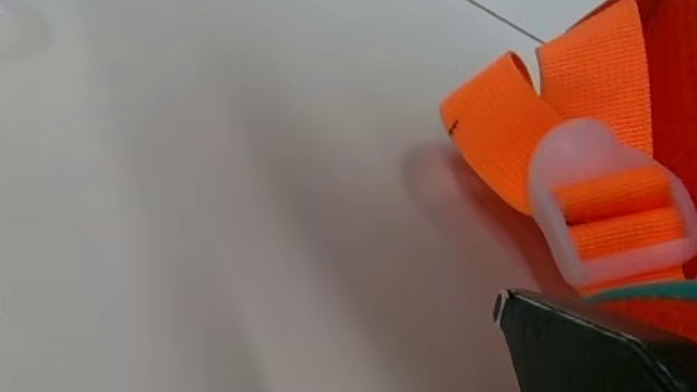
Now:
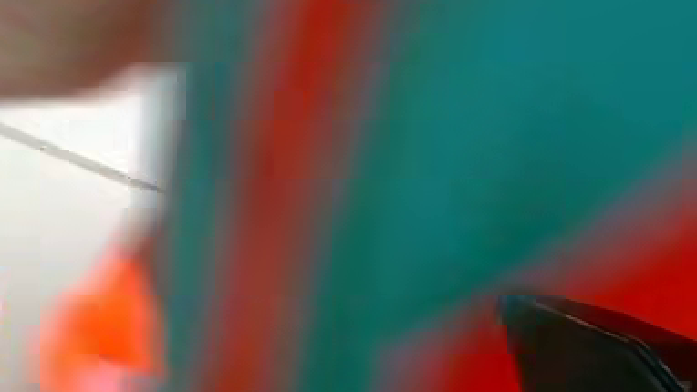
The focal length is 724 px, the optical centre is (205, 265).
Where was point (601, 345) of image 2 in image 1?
on the gripper
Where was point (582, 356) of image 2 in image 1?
on the gripper
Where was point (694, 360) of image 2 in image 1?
on the gripper
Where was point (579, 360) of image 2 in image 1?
on the gripper
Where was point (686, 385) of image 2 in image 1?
on the gripper
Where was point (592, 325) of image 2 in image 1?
on the gripper
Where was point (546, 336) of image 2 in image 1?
on the gripper
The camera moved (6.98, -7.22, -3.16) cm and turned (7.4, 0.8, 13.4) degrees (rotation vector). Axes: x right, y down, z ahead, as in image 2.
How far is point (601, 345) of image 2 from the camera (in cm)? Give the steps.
In image 1: it moves with the camera, so can't triangulate
Depth: about 7.8 cm
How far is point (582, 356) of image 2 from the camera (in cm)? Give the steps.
In image 1: it moves with the camera, so can't triangulate
Depth: about 8.2 cm
